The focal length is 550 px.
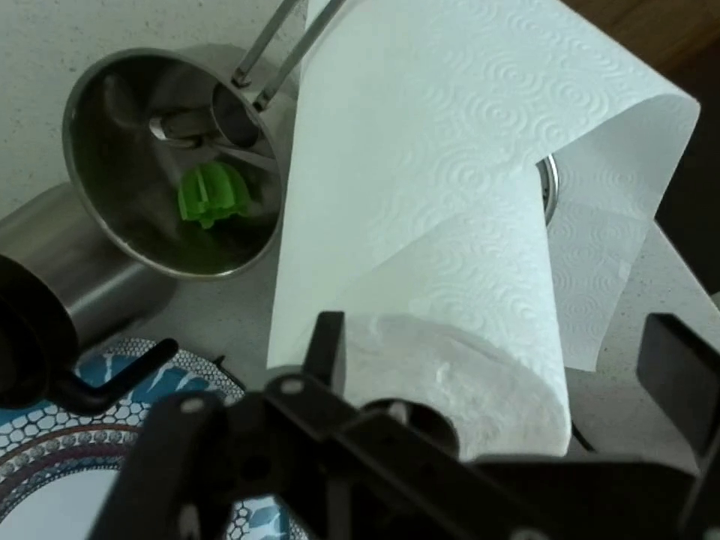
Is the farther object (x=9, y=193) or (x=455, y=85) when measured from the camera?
(x=9, y=193)

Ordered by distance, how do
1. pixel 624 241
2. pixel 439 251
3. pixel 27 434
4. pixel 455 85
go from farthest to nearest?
pixel 27 434 > pixel 624 241 > pixel 455 85 > pixel 439 251

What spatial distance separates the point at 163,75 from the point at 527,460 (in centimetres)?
43.7

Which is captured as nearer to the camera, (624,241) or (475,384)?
(475,384)

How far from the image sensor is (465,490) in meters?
0.08

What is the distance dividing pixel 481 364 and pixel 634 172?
0.30 metres

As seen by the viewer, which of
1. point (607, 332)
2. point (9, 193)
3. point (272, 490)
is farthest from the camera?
point (9, 193)

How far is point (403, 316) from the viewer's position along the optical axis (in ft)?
0.60

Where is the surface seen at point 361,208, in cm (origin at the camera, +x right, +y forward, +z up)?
(0.1, 22.4, 2.5)

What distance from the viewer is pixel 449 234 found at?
0.21 metres

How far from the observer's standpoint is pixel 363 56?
0.29m

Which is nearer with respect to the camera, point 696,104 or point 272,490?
point 272,490

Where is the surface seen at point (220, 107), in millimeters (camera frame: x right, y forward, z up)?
(-110, 442, 129)

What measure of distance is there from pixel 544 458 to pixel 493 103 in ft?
0.62

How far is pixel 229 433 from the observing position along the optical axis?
11.0cm

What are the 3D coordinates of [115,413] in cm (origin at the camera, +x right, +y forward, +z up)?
(-24.2, 56.0, -14.3)

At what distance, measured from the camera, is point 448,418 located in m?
0.19

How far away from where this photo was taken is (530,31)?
0.28 metres

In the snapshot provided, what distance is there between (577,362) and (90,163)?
1.434ft

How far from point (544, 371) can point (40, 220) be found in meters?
0.45

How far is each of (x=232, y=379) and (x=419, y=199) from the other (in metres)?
0.44

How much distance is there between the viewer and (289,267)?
0.23m

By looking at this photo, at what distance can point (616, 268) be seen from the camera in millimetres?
447
